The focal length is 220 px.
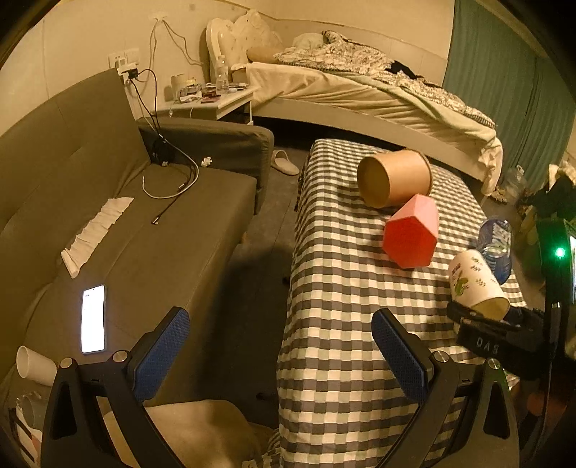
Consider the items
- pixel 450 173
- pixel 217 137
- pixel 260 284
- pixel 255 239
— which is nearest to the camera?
pixel 450 173

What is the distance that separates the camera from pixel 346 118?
1.120 m

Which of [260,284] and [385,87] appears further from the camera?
[385,87]

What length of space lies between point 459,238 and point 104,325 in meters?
0.688

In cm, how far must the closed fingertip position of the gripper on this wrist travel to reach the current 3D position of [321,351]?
7.6

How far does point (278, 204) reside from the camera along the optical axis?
106.5 centimetres

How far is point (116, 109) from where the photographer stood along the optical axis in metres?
0.502

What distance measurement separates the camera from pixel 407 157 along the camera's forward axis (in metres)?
0.250

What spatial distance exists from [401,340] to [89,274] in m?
0.629

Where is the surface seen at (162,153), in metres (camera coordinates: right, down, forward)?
(-0.447, -0.356, 0.711)

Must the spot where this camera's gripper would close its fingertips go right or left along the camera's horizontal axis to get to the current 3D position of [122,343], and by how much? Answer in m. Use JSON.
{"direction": "left", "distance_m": 0.315}

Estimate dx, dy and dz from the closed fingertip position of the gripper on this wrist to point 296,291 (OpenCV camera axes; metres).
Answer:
(0.017, 0.011, 0.094)

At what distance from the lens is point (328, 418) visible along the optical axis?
133mm

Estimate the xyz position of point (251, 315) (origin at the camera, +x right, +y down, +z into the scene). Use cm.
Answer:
(-9.4, 23.1, 71.5)

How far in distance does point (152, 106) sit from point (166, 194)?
0.615 meters

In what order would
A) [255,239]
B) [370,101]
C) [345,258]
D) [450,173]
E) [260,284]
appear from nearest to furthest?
[345,258]
[450,173]
[260,284]
[255,239]
[370,101]

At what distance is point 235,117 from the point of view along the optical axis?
109.8 cm

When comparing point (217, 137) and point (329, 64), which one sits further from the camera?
point (329, 64)

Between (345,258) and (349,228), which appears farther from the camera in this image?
(349,228)

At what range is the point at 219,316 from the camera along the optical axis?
0.693 meters

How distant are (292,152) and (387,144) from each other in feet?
2.199

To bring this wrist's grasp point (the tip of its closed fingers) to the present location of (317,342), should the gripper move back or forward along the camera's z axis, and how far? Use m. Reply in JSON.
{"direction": "forward", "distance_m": 0.045}

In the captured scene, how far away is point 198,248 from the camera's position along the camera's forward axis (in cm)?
49.3

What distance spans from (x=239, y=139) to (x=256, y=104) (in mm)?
764

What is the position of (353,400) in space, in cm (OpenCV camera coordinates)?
(6.0, 12.6, 14.2)

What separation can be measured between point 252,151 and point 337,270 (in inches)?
21.91

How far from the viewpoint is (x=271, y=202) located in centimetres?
107.2
